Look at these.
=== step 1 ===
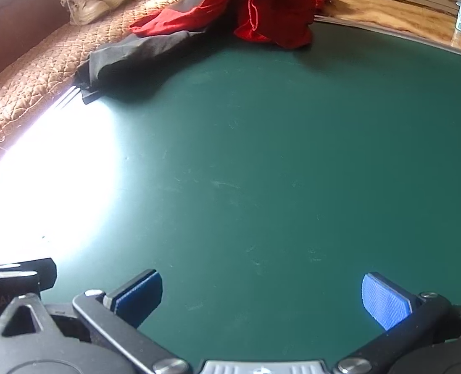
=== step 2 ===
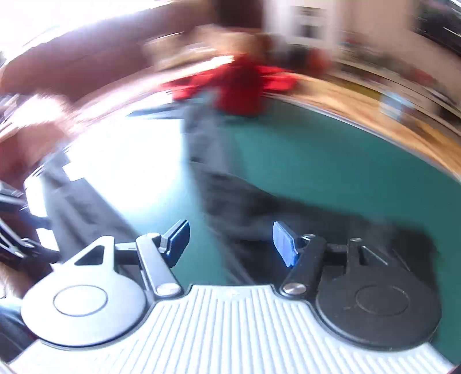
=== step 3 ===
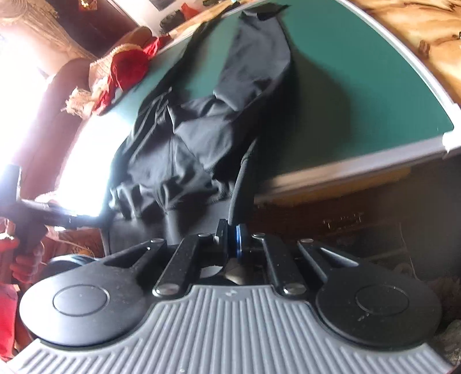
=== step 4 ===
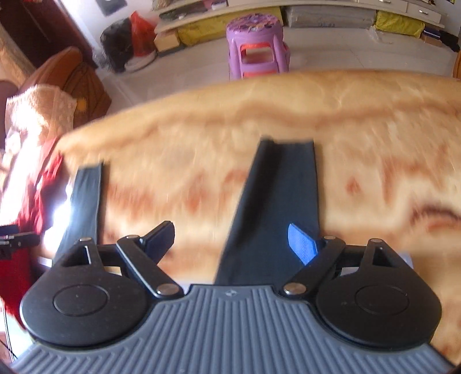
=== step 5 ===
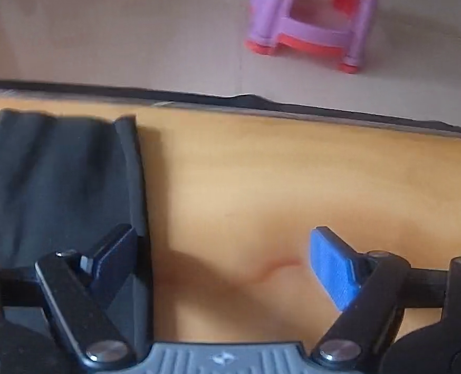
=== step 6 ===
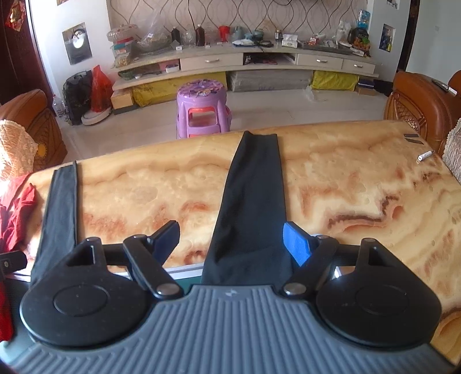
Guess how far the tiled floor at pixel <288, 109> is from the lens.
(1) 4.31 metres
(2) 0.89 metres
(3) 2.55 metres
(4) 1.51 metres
4

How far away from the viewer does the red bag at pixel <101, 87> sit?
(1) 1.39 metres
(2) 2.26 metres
1

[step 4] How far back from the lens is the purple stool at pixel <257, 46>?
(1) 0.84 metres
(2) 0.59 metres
1

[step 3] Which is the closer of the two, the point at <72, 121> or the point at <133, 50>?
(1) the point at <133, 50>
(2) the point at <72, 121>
1

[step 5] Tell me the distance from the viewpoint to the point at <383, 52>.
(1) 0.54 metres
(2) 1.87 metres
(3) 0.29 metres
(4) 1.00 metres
4

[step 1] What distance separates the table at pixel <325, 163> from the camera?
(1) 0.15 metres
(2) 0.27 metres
2

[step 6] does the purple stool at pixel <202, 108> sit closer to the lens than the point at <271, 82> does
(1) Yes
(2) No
1

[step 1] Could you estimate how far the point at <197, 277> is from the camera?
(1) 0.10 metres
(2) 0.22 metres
2

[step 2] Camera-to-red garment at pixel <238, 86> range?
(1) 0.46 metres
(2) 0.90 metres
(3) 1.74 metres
1

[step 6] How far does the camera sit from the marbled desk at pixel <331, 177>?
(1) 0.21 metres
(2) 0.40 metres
2

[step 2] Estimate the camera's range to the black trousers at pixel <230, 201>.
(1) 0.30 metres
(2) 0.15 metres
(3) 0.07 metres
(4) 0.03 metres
1

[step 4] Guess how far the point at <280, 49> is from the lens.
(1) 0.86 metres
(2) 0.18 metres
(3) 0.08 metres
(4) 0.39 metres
1

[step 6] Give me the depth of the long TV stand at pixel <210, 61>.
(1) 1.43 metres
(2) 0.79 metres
1

